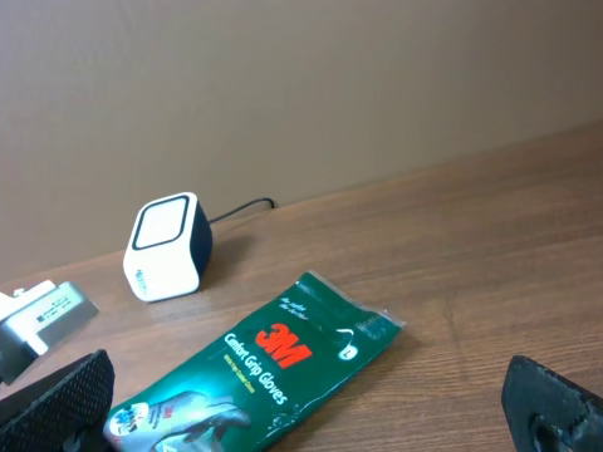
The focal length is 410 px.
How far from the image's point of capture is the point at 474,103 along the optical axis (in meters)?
0.548

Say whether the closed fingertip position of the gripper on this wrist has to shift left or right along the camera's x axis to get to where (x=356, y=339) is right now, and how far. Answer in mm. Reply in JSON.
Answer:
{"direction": "right", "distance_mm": 42}

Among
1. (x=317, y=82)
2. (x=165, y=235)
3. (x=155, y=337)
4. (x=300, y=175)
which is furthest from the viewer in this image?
(x=300, y=175)

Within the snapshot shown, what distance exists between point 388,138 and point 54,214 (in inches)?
21.42

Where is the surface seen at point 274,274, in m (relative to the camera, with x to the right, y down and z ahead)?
(-0.031, 0.056, 0.472)

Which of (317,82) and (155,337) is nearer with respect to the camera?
(155,337)

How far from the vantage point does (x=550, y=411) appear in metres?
0.076

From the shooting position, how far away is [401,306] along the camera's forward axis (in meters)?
0.360

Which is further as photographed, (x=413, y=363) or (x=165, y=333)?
(x=165, y=333)

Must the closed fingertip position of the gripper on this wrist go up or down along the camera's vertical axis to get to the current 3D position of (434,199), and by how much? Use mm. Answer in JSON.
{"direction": "up", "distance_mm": 68}

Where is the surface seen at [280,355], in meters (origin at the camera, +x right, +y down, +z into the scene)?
(-0.016, 0.104, 0.327)

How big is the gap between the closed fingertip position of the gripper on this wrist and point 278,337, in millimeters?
261

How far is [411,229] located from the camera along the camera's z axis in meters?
0.465

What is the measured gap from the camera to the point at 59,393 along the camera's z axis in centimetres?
7.6

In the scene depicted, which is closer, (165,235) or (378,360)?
(378,360)

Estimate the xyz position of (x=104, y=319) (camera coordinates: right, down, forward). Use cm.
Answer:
(-24.4, 11.6, 50.7)

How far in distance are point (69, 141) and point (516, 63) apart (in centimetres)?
63.3

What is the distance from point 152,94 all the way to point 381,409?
0.494m

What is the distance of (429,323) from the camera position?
334 mm

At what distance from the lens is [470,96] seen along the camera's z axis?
0.544 m

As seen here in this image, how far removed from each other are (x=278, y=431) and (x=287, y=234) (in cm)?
30.6

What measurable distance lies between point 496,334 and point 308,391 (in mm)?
147

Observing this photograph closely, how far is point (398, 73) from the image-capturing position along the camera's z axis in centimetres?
53.4

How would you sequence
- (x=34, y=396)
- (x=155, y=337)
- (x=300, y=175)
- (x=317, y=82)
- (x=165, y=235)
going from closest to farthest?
1. (x=34, y=396)
2. (x=155, y=337)
3. (x=165, y=235)
4. (x=317, y=82)
5. (x=300, y=175)

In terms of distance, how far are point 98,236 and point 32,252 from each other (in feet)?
0.433

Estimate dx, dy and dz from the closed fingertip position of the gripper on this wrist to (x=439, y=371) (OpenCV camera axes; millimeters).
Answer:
(98, 70, 196)

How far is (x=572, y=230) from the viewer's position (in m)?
0.375
